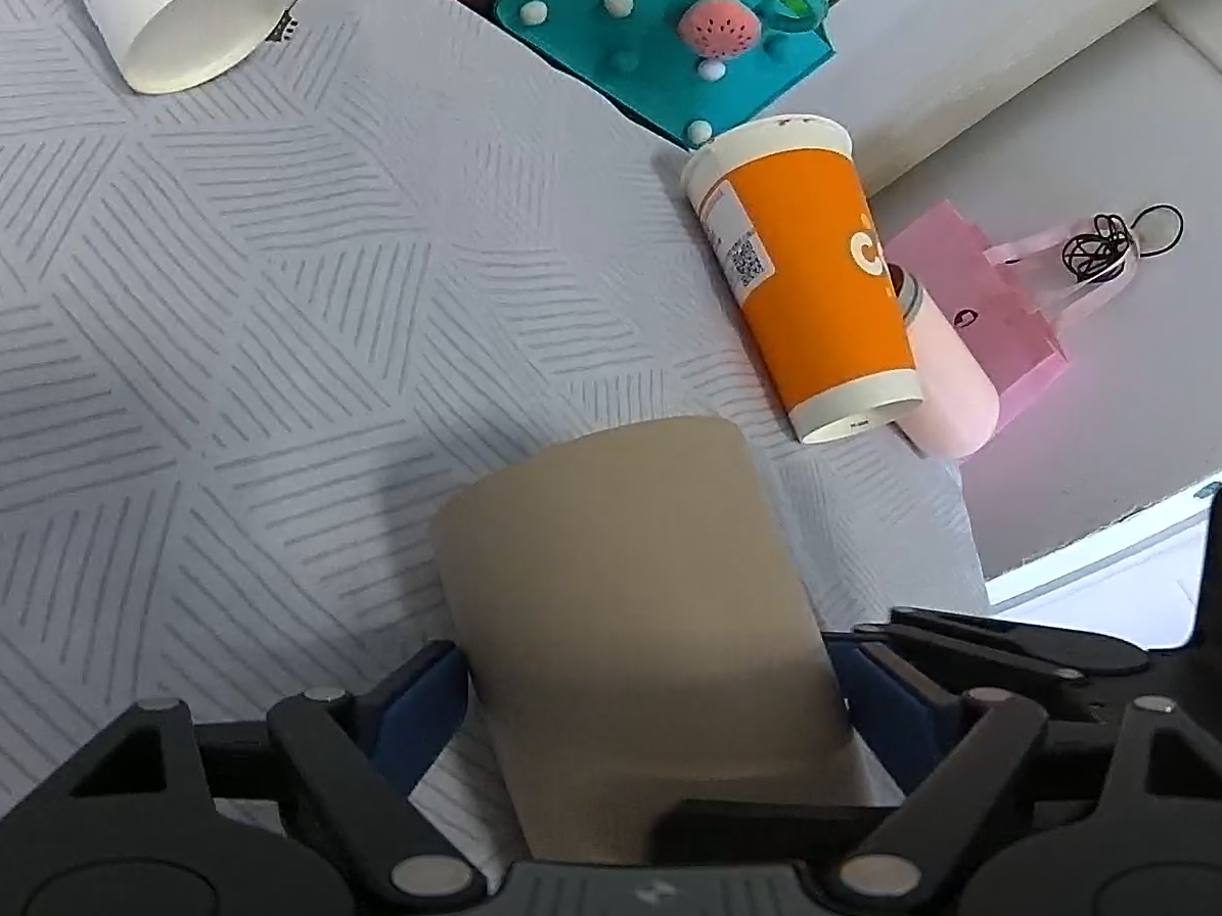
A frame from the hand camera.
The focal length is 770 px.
Would a small pan to the left move the orange cup located at <808, 293> closer to the edge of the picture?
Answer:
yes
Relative to the plain brown paper cup located at <631, 591>, does the orange cup located at <808, 293> belong to the foreground or the background of the shot?
Answer:
the background
